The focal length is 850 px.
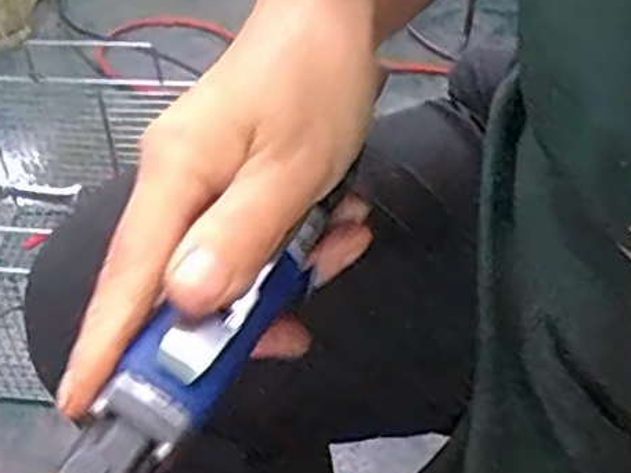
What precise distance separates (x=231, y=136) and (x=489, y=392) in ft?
0.752

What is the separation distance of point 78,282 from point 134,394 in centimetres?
19.8

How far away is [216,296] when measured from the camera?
22.8 cm

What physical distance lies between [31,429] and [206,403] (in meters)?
0.682

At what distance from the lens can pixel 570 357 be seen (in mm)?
383

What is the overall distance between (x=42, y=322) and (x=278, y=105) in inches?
8.13

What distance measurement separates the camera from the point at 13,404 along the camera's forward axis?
2.864 feet

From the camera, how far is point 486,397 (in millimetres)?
420

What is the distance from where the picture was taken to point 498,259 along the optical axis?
401 mm

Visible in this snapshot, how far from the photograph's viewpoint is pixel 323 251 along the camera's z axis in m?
0.285

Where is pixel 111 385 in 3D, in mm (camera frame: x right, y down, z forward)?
(-55, 40, 222)

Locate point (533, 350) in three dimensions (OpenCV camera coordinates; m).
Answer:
(0.098, 0.052, 0.397)

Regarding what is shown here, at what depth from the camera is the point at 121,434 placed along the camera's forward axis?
8.51 inches

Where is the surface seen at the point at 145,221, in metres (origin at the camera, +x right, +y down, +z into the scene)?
(-0.048, -0.004, 0.238)

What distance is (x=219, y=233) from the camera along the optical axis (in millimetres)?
232

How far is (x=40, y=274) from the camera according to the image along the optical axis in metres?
0.400
